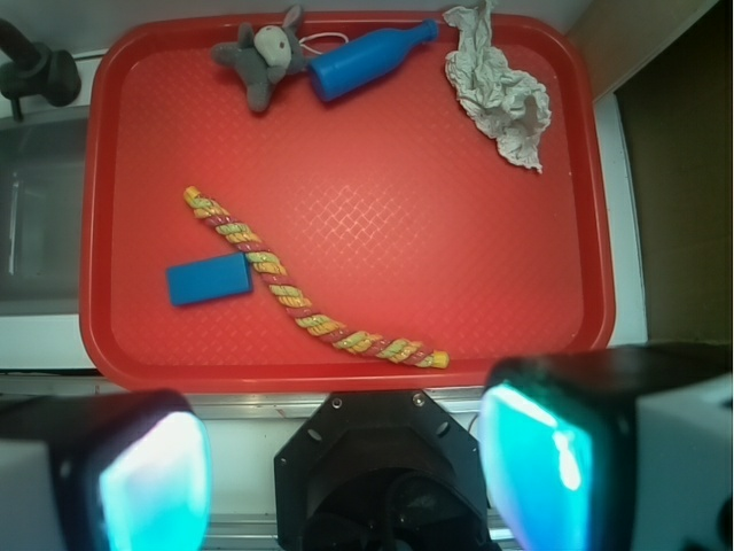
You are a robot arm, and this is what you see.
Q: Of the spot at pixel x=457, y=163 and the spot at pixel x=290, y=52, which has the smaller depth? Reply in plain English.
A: Of the two, the spot at pixel x=457, y=163 and the spot at pixel x=290, y=52, the one nearest the camera is the spot at pixel x=290, y=52.
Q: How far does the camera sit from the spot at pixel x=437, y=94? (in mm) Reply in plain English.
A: Measured from the camera, the spot at pixel x=437, y=94 is 311mm away.
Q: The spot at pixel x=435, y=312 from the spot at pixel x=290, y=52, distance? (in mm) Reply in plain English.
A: The actual distance between the spot at pixel x=435, y=312 and the spot at pixel x=290, y=52 is close to 222mm.
